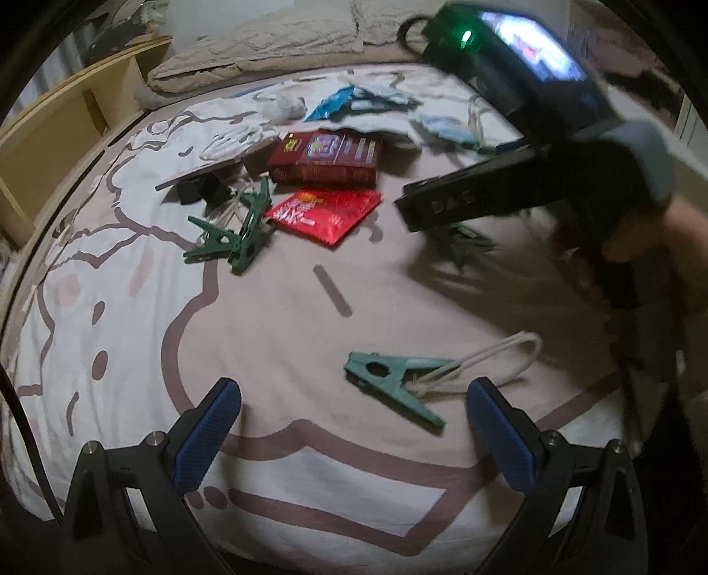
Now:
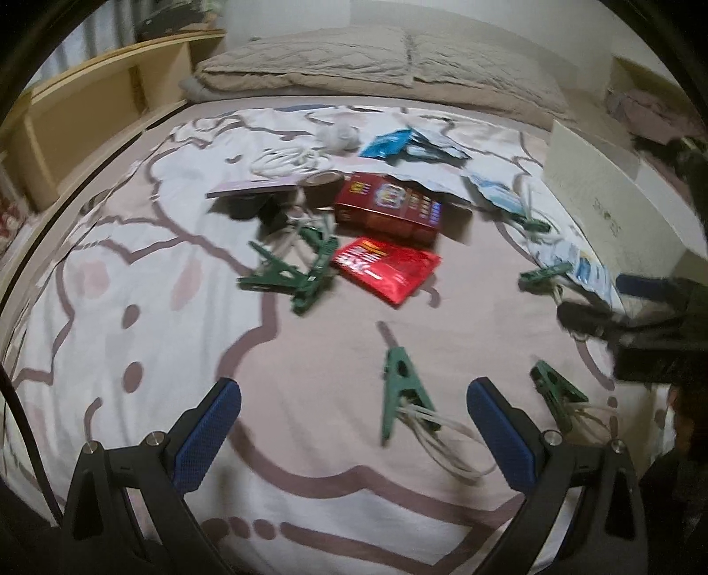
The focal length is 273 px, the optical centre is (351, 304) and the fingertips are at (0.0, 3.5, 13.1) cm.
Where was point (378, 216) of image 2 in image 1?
[311, 167]
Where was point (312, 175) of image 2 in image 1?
[252, 146]
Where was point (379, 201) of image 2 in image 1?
[312, 152]
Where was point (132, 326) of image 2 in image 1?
[99, 320]
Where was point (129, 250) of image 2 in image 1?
[96, 256]
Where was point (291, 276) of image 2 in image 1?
[228, 240]
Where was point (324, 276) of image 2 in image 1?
[258, 232]
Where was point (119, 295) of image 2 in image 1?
[88, 297]
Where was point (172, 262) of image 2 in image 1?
[131, 256]
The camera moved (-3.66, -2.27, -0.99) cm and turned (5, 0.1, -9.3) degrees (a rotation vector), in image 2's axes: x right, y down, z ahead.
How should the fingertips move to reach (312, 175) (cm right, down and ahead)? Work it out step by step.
Same point in image 1: (252, 146)
Lens distortion: too large to triangulate
Depth ~ 24.8 cm
Right of the camera ~ -4.0 cm
Down from the camera ~ -12.8 cm
Offset = (right, down, depth) - fingertips = (-4.0, -12.8, 24.8) - (0.0, 3.5, 13.1) = (-4.0, -16.3, 11.7) cm
Between the fingers? no
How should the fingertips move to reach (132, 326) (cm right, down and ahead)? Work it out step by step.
Same point in image 1: (99, 320)
Lens distortion: too large to triangulate
Depth ~ 15.4 cm
Right of the camera ~ -16.4 cm
Down from the camera ~ 1.7 cm
Offset = (right, down, depth) - fingertips = (-16.4, 1.7, 15.4) - (0.0, 3.5, 13.1) = (-16.4, -1.8, 2.3) cm
Between the fingers? no
